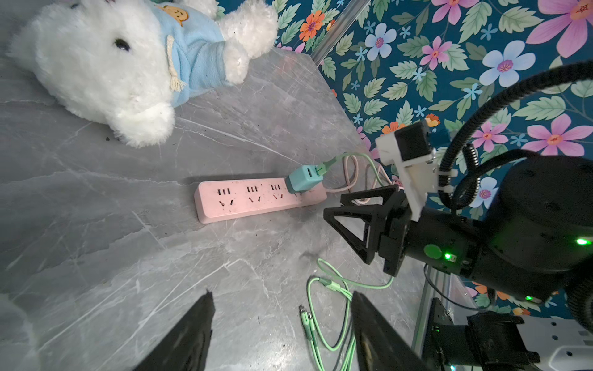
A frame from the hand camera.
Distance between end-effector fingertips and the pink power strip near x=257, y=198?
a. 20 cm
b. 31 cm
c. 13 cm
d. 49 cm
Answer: a.
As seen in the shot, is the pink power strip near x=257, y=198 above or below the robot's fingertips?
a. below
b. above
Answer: b.
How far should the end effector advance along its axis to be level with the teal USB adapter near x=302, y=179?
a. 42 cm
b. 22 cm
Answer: b.
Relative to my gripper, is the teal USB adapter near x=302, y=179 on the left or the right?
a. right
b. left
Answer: a.
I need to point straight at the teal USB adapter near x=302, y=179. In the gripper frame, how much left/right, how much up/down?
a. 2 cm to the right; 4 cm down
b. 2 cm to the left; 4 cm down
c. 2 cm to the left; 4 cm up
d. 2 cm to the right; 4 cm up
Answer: a.
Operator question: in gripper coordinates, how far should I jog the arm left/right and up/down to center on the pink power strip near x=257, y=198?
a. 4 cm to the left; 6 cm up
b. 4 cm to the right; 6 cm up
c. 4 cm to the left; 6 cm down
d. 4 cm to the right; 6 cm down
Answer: c.
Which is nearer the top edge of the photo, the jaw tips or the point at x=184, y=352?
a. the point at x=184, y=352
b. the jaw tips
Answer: b.
